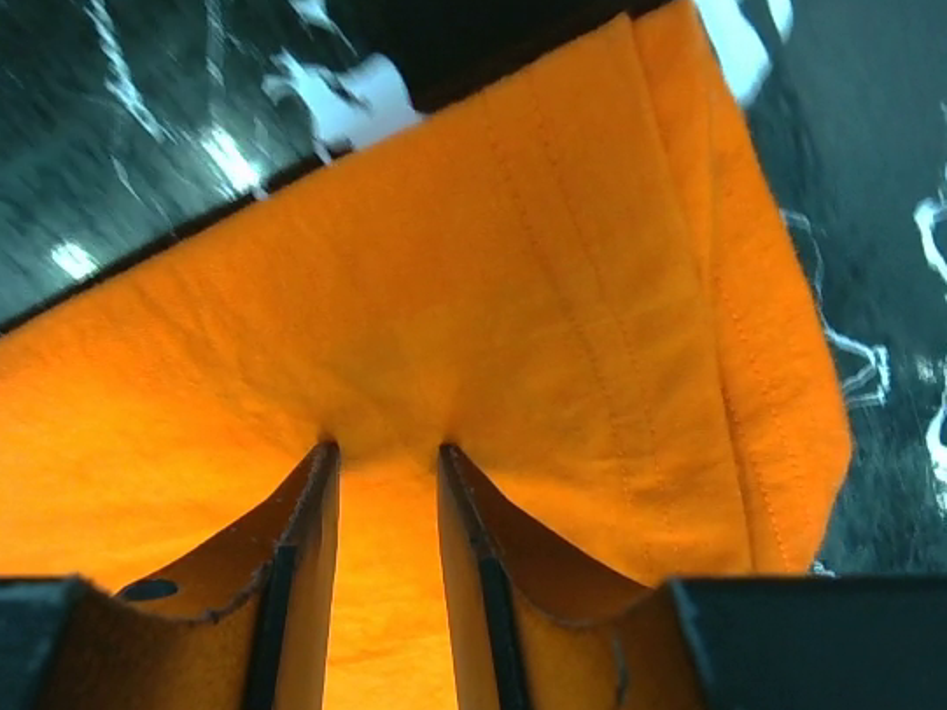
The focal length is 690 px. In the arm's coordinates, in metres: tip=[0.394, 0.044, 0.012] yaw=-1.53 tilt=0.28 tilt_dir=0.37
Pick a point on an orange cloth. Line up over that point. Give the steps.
Orange cloth: pixel (548, 282)
Going straight down, the gripper lands at: (386, 455)
Error right in the picture ≈ 0.030 m
Error up in the picture ≈ 0.044 m
Picture right, in the arm's axes = (cos(yaw), sin(yaw)) = (cos(-1.53), sin(-1.53)) = (0.041, -0.999)
Picture up, in the arm's axes = (-sin(yaw), cos(yaw)) = (0.999, 0.041)
Move = error right × picture right + error up × picture up = 0.030 × (0.041, -0.999) + 0.044 × (0.999, 0.041) = (0.045, -0.028) m
Goal = tip + move = (0.394, 0.044) + (0.045, -0.028) = (0.439, 0.016) m
Length of the move = √(0.045² + (-0.028)²) = 0.053 m
Lined up before the move (within 0.02 m)? 0.053 ≥ 0.02, so no
